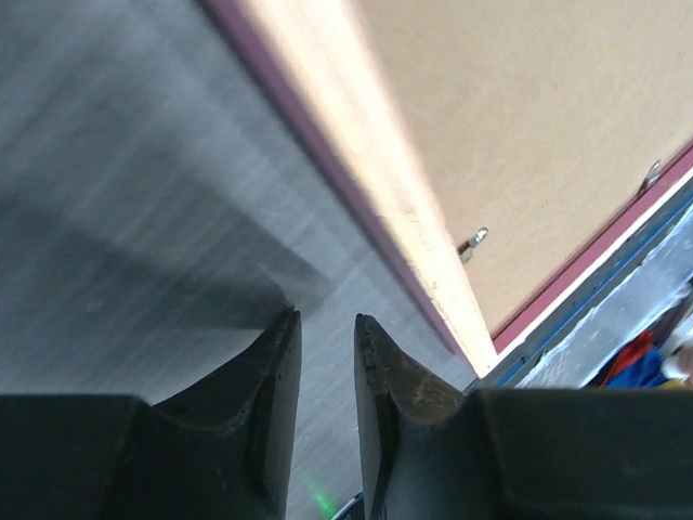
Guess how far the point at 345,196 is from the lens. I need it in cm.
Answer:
Maybe 13.0 cm.
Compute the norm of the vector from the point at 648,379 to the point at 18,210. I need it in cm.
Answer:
About 120.4 cm, straight-line.
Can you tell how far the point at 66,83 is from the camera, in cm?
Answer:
Roughly 7.2 cm from the viewpoint.
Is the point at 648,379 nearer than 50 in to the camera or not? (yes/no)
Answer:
yes
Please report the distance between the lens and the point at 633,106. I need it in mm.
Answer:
The point at 633,106 sits about 202 mm away.
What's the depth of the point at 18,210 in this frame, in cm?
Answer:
Maybe 7.9 cm.
